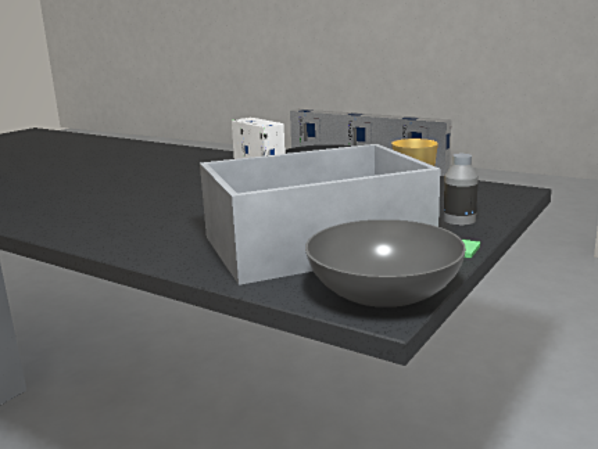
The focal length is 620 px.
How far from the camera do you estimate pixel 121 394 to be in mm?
1672

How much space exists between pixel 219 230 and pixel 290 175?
17.7cm

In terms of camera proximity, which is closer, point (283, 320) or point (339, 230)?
point (283, 320)

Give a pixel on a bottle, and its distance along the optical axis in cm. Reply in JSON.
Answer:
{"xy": [461, 191], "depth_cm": 97.5}

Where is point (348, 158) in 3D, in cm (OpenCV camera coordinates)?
(8.3, -10.9, 102.1)

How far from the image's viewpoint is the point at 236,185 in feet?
3.179

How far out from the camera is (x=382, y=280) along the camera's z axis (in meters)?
0.661

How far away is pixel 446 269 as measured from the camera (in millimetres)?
677

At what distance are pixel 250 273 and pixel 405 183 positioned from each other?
9.70 inches

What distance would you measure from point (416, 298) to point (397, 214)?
0.197 metres

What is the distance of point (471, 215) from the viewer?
991mm

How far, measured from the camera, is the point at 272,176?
0.985m

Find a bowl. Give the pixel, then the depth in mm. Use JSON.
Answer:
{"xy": [385, 257], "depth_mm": 829}

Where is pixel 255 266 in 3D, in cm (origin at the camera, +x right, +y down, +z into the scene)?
(-5.6, 5.5, 80.9)

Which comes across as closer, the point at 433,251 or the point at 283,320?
the point at 283,320

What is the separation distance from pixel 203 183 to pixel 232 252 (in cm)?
17.2

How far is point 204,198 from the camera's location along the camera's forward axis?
37.52 inches

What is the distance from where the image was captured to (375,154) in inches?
40.62
